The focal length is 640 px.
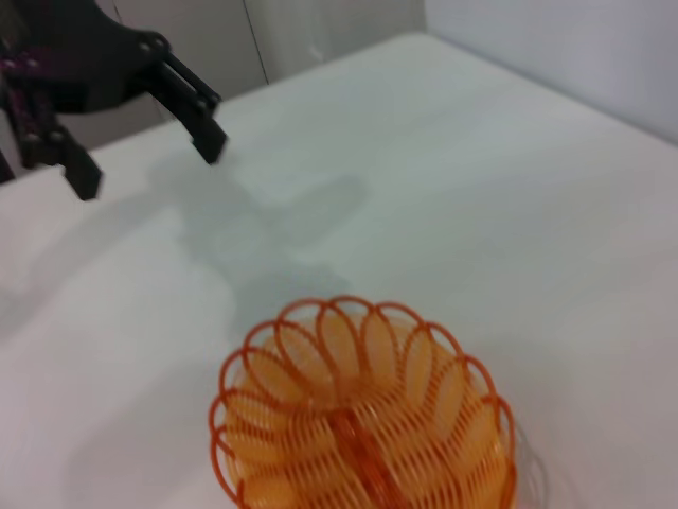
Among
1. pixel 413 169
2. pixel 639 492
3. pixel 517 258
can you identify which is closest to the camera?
pixel 639 492

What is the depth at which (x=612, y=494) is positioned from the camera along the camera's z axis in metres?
0.319

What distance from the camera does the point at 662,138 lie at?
21.86 inches

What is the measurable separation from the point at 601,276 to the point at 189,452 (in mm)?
292

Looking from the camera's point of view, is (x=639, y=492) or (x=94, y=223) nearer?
(x=639, y=492)

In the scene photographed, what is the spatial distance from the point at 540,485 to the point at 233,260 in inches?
11.60

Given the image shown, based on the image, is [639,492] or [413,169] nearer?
[639,492]

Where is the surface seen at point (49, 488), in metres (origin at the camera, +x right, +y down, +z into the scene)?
(-0.175, 0.136, 0.382)

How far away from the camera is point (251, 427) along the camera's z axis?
0.334 meters

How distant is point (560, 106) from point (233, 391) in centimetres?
44.8

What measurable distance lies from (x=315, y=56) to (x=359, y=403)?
129.2 cm

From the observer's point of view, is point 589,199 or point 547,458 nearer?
point 547,458

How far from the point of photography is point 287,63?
1.727 metres

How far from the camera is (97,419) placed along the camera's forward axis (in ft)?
1.367

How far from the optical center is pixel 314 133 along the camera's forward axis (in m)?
0.668

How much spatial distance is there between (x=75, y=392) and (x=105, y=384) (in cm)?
2.0

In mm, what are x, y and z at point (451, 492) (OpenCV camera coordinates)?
(50, 113, 309)

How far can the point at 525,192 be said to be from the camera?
20.83 inches

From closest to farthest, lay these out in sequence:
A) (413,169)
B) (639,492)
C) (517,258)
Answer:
(639,492), (517,258), (413,169)

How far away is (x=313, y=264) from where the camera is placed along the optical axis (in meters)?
0.502

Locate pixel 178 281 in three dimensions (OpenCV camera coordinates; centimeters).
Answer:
(-13.4, 2.0, 51.2)

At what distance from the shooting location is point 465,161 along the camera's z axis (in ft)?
1.899

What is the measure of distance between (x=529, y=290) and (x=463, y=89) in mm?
317
